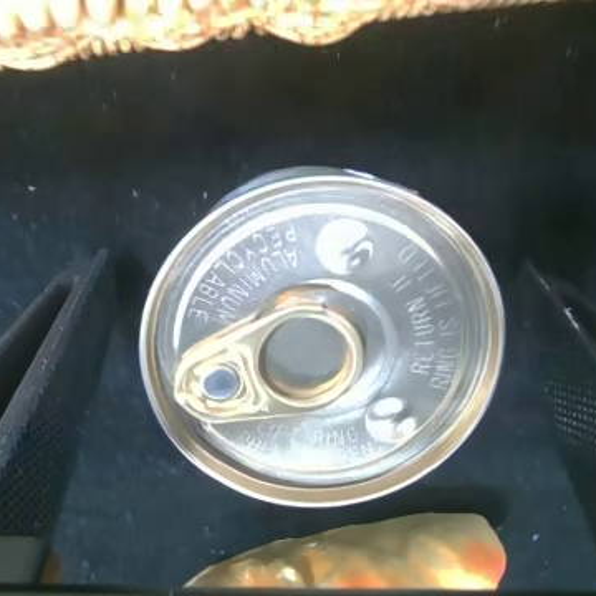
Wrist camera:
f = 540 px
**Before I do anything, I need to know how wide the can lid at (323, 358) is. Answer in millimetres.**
Approximately 66 millimetres.

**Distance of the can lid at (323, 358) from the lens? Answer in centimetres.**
Looks like 10.1 centimetres.

